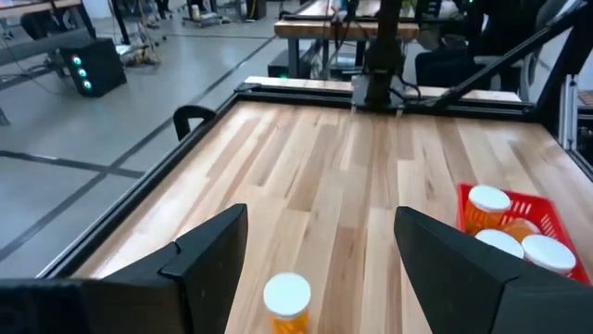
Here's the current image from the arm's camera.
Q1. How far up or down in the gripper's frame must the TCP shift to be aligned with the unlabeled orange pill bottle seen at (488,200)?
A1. 10.7 centimetres down

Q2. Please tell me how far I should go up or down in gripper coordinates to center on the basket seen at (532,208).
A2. 12.8 centimetres down

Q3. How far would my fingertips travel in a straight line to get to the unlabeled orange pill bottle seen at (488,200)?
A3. approx. 34.5 centimetres

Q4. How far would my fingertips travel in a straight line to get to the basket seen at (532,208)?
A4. approx. 41.6 centimetres

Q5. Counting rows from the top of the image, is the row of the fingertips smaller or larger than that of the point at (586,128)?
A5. larger

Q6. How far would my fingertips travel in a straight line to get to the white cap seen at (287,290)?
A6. approx. 19.9 centimetres

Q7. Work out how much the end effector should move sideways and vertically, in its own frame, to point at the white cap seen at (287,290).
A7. 2.1 centimetres left and 14.9 centimetres down

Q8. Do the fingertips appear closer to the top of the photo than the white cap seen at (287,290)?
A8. yes

